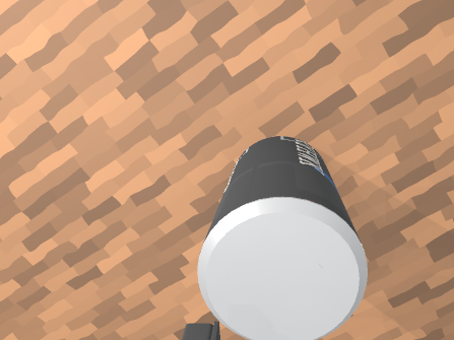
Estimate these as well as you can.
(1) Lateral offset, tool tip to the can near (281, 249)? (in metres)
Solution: My estimate is 0.021 m to the left.
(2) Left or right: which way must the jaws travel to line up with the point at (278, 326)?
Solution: I'm going with left.
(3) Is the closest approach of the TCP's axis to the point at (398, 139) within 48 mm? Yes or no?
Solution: no
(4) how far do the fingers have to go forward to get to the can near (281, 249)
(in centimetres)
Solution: Approx. 2.4 cm.
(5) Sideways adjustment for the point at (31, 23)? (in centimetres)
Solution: Should be 17.2 cm to the left.
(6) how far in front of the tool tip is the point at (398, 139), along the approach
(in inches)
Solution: 5.7 in ahead.
